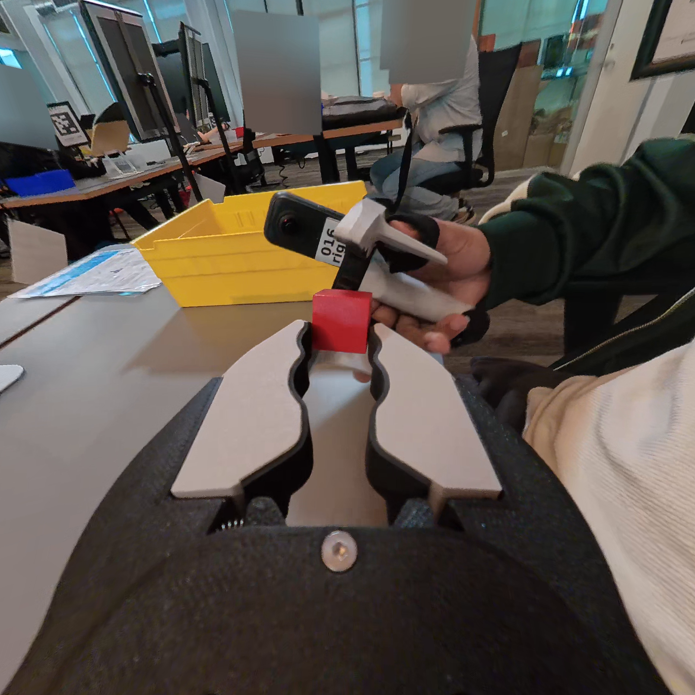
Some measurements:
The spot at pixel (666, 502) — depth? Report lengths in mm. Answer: Around 146mm.
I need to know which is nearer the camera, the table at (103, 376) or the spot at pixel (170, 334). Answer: The table at (103, 376).
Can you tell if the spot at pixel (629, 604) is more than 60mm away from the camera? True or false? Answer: True.
